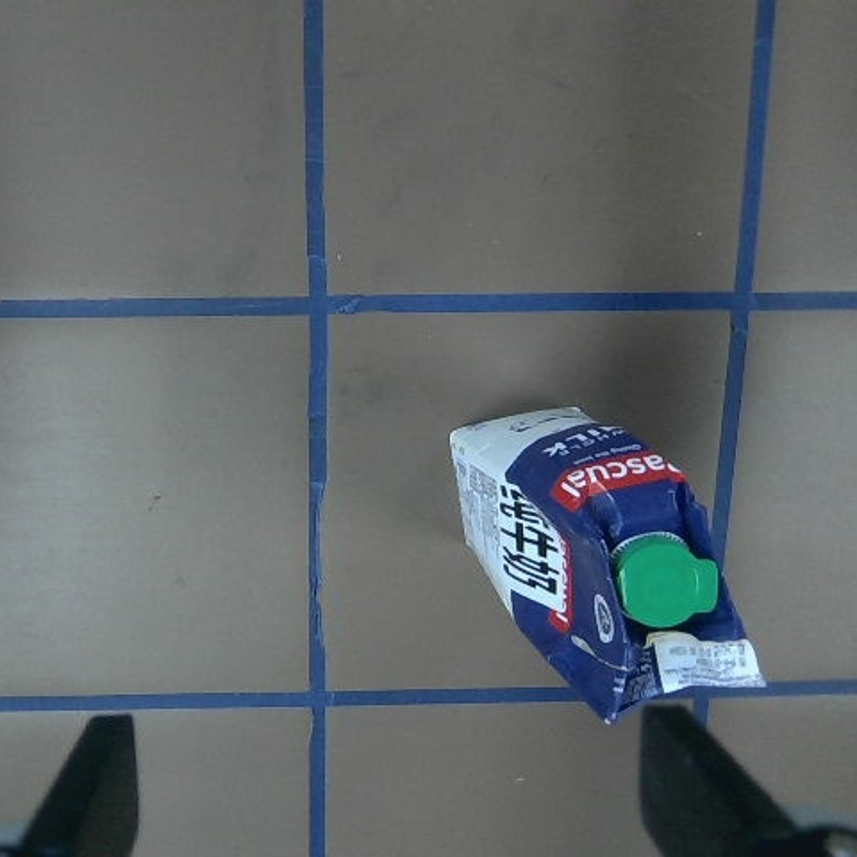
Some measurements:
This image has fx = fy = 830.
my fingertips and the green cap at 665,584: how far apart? Roughly 6.8 inches.
